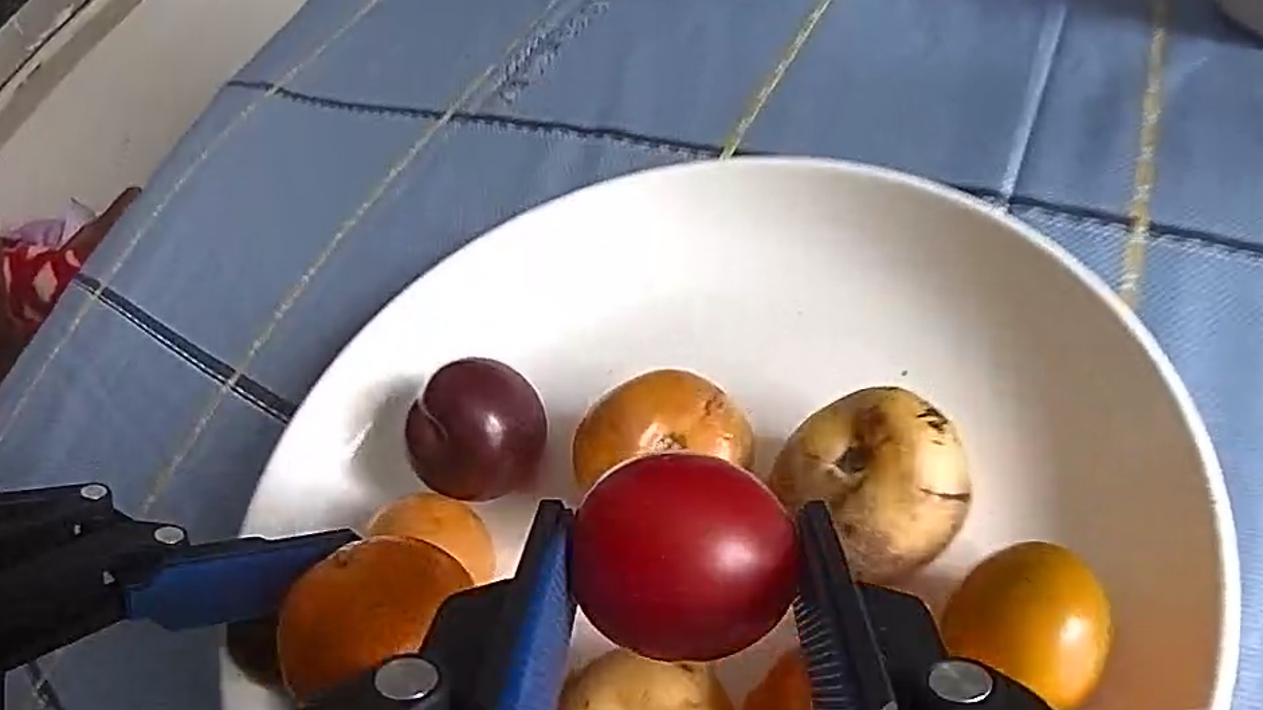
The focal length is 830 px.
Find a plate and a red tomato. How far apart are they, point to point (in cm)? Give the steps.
Plate: pixel (815, 262), depth ≈ 24.9 cm
Red tomato: pixel (687, 553), depth ≈ 10.8 cm
Difference in the image plane ≈ 6.2 cm
Depth difference = 24.9 - 10.8 = 14.1 cm
Distance = √(difference in the image plane² + depth difference²) = √(6.2² + 14.1²) = 15.4 cm
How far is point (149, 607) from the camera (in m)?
0.141
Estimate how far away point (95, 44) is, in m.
0.989
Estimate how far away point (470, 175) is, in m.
0.352
